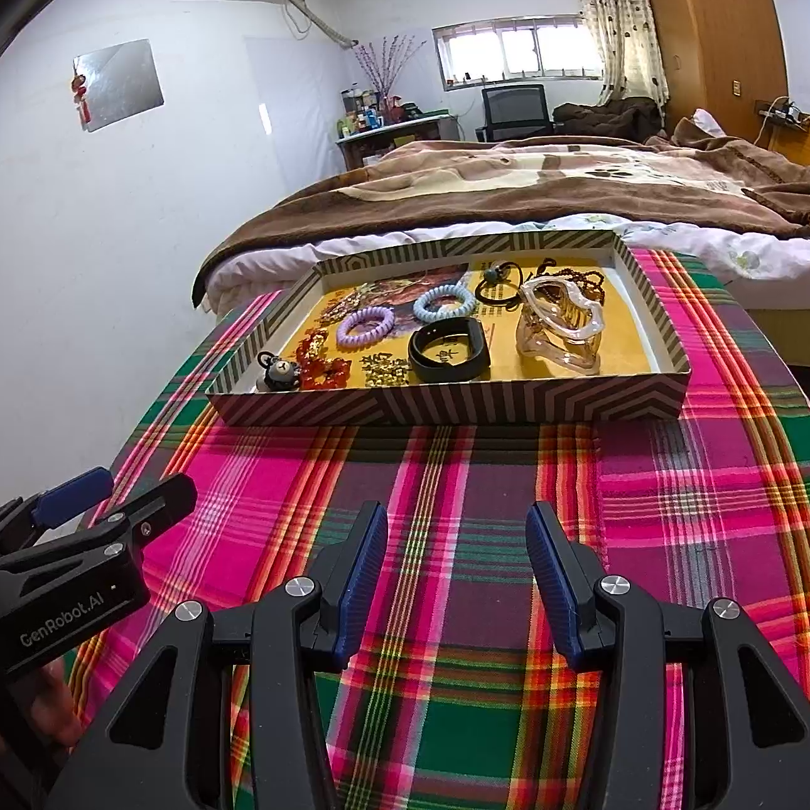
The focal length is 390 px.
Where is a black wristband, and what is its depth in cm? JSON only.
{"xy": [426, 369], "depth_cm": 24.5}
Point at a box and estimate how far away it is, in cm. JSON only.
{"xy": [653, 392], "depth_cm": 18.8}
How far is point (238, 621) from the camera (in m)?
0.065
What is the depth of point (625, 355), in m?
0.247
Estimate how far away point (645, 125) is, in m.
1.654
